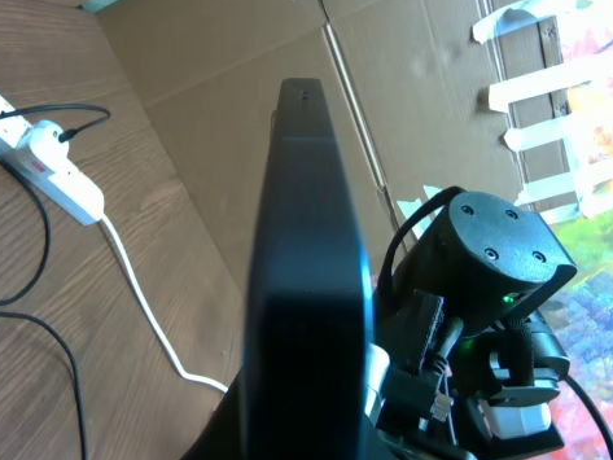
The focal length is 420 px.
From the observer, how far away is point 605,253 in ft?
3.602

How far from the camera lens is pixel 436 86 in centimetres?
92.9

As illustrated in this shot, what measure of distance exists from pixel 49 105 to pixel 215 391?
0.566 meters

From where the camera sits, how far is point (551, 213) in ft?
3.462

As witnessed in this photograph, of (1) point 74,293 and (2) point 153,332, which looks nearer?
(1) point 74,293

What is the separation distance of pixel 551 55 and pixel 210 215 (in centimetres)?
82.9

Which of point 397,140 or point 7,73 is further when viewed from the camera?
point 397,140

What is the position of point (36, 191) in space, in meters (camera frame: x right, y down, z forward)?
(-0.344, -0.050, 0.508)

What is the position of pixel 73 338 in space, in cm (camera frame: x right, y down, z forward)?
(-28.2, 13.2, 48.5)

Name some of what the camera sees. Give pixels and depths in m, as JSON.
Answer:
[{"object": "cardboard wall", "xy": [245, 74], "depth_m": 0.910}, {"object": "socket", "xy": [52, 160], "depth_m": 0.481}, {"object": "phone", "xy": [303, 255], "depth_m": 0.055}]

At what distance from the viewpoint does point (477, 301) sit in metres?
0.207

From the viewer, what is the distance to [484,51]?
90.3 cm

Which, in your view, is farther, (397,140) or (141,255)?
(397,140)

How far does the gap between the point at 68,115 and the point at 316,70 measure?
0.510 m

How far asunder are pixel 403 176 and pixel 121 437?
30.80 inches

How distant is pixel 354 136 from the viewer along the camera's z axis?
0.968m

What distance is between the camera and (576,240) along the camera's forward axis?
3.557ft

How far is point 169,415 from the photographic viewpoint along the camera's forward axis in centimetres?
61.8
